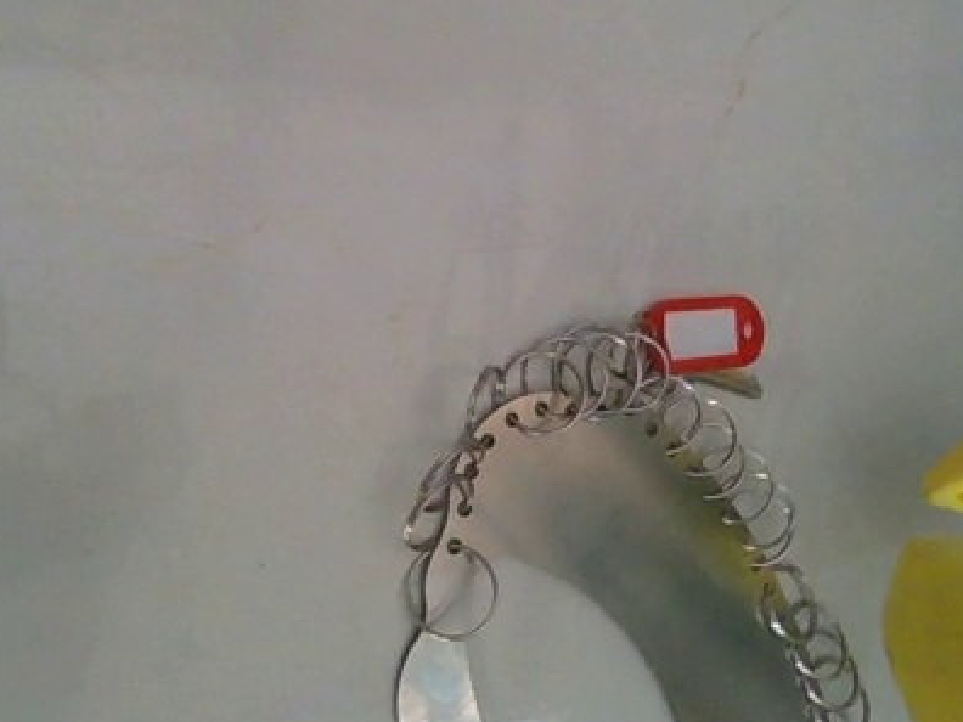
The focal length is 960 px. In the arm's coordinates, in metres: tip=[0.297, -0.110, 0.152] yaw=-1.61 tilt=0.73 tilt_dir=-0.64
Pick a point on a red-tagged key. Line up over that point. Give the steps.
Red-tagged key: pixel (713, 331)
Going straight down, the gripper lands at: (134, 464)
Offset right in the picture ≈ 0.171 m
Offset up in the picture ≈ 0.030 m
Picture right, in the arm's axes = (cos(yaw), sin(yaw)) = (cos(-1.61), sin(-1.61)) = (-0.039, -0.999)
Picture up, in the arm's axes = (-sin(yaw), cos(yaw)) = (0.999, -0.039)
Move = offset right · picture right + offset up · picture up = 0.171 · (-0.039, -0.999) + 0.030 · (0.999, -0.039) = (0.023, -0.172) m
Goal = tip + move = (0.297, -0.110) + (0.023, -0.172) = (0.320, -0.282) m
Length of the move = √(0.023² + (-0.172)²) = 0.174 m
Already lined up (within 0.02 m)? 0.174 ≥ 0.02, so no
